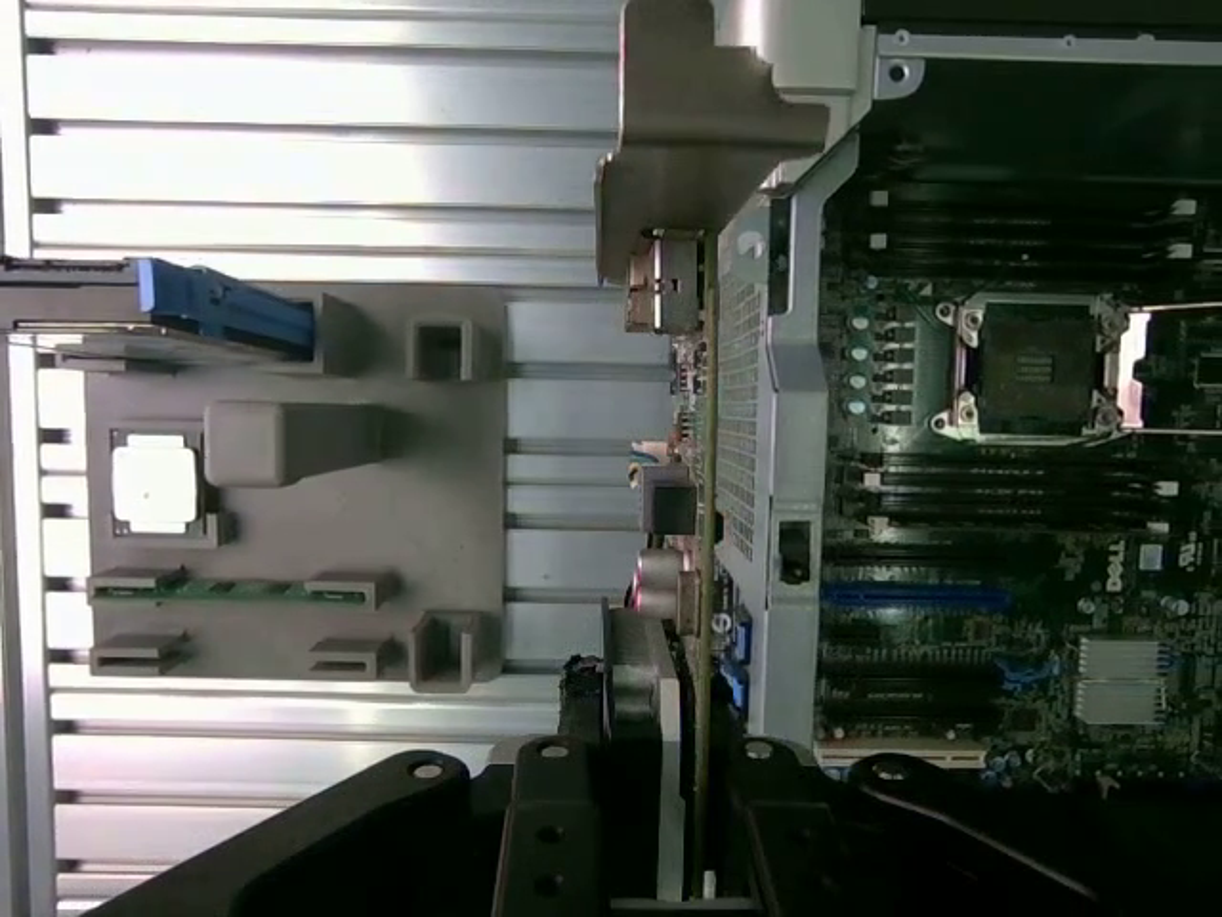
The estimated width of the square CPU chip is 62 millimeters.
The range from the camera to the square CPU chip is 372 millimeters.
